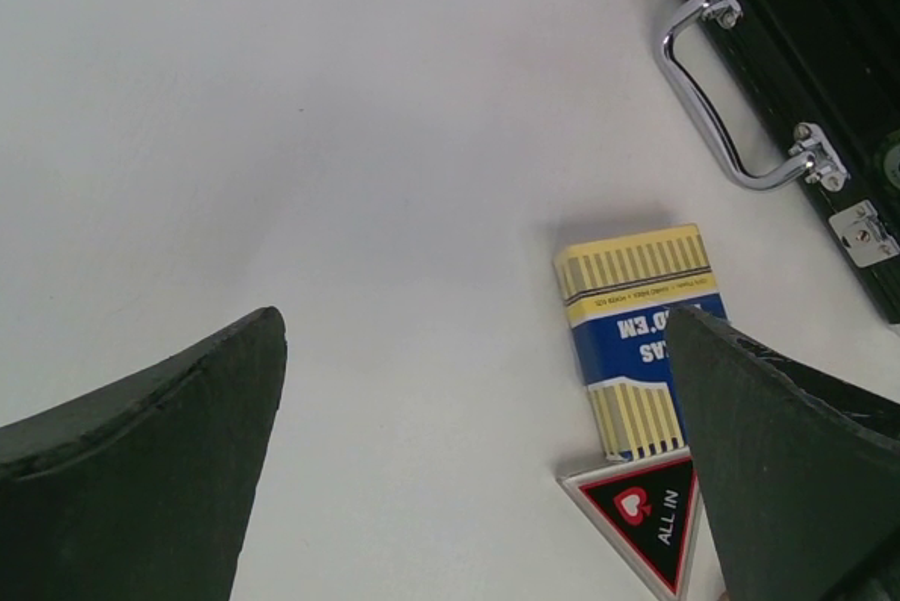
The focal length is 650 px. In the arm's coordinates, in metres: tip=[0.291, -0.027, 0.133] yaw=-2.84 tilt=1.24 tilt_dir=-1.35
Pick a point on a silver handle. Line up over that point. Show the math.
Silver handle: at (811, 164)
Going straight down, the gripper lands at: (409, 390)
Error right in the image ~ 0.192 m
Error up in the image ~ 0.109 m
Image right, in the arm's axes = (cos(yaw), sin(yaw)) = (cos(-2.84), sin(-2.84)) = (-0.955, -0.297)
Image up, in the arm's axes = (-sin(yaw), cos(yaw)) = (0.297, -0.955)
Move = error right * image right + error up * image up = 0.192 * (-0.955, -0.297) + 0.109 * (0.297, -0.955) = (-0.151, -0.161) m
New position = tip + move = (0.291, -0.027) + (-0.151, -0.161) = (0.140, -0.188) m
Length of the move = sqrt((-0.151)**2 + (-0.161)**2) = 0.221 m
Already lined up (within 0.02 m)? 0.221 >= 0.02, so no
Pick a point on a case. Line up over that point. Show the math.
Case: at (859, 37)
Going straight down, the gripper lands at: (409, 390)
Error right in the image ~ 0.251 m
Error up in the image ~ 0.201 m
Image right, in the arm's axes = (cos(yaw), sin(yaw)) = (cos(-2.84), sin(-2.84)) = (-0.955, -0.297)
Image up, in the arm's axes = (-sin(yaw), cos(yaw)) = (0.297, -0.955)
Move = error right * image right + error up * image up = 0.251 * (-0.955, -0.297) + 0.201 * (0.297, -0.955) = (-0.180, -0.267) m
New position = tip + move = (0.291, -0.027) + (-0.180, -0.267) = (0.111, -0.294) m
Length of the move = sqrt((-0.180)**2 + (-0.267)**2) = 0.322 m
Already lined up (within 0.02 m)? 0.322 >= 0.02, so no
